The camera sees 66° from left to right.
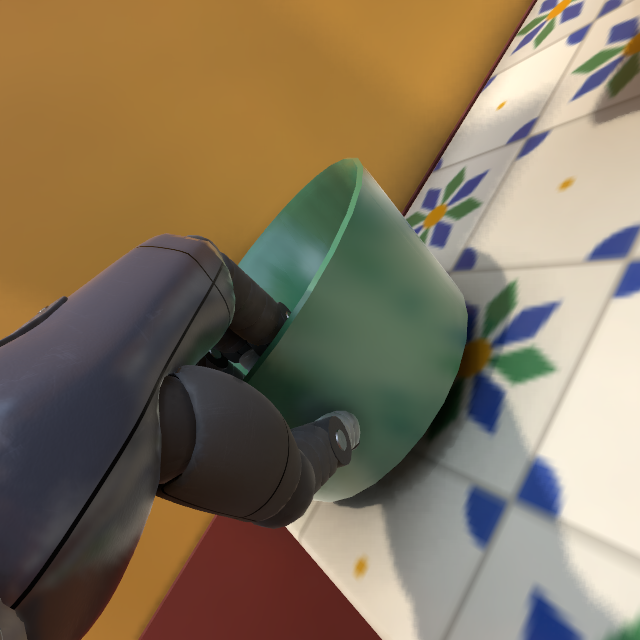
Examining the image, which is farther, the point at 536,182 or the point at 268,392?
the point at 536,182

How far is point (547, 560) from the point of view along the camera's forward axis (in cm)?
15.7

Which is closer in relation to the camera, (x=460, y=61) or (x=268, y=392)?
(x=268, y=392)

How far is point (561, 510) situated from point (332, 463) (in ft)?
0.260

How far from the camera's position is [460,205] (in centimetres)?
34.2

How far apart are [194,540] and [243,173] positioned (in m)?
0.267

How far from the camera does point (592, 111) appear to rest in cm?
28.4

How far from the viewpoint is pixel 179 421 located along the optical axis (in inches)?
3.72

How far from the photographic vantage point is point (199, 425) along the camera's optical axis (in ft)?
0.316

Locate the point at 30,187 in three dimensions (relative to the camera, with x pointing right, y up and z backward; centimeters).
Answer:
(-17.7, 8.1, -30.1)

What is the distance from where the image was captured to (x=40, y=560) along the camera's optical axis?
0.064 m

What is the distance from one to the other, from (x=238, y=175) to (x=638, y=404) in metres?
0.286

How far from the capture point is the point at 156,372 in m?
0.094

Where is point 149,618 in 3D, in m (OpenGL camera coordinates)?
(-0.118, -0.207, -0.341)

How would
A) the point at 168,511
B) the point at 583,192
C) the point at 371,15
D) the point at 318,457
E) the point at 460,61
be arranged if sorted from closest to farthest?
the point at 318,457, the point at 583,192, the point at 168,511, the point at 371,15, the point at 460,61

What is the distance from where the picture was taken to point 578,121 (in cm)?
28.9

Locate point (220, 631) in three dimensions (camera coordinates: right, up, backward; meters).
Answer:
(-0.073, -0.228, -0.359)

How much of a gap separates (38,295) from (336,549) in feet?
0.762

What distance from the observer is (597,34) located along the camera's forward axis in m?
0.332

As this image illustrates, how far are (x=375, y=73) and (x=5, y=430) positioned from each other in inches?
15.97

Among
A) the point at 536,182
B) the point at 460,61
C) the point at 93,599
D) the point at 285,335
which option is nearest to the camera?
the point at 93,599

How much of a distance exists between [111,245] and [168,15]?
16.0 cm
